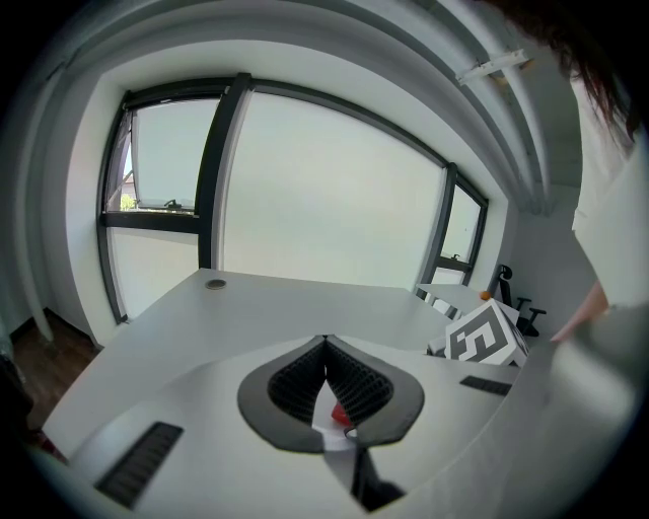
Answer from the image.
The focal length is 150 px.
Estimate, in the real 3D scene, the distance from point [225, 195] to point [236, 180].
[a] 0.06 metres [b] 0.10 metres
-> b
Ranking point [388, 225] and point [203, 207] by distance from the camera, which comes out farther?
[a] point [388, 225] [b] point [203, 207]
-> a
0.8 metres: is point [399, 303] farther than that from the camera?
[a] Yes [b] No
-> b
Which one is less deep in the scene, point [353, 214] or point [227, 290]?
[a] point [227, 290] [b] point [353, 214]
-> a
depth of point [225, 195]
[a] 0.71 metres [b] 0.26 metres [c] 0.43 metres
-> a
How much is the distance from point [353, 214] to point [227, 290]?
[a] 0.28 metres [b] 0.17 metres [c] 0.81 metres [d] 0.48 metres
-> c
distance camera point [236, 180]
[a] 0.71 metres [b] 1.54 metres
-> a
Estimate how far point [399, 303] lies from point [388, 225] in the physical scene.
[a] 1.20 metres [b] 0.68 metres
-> b
